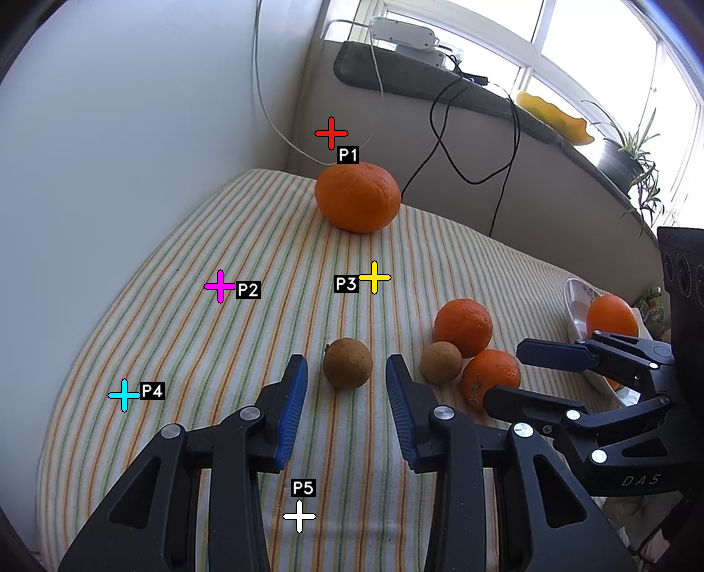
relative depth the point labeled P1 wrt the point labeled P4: 0.305 m.
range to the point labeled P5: 0.081 m.
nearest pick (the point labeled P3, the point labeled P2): The point labeled P2.
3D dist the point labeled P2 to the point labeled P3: 0.106 m.
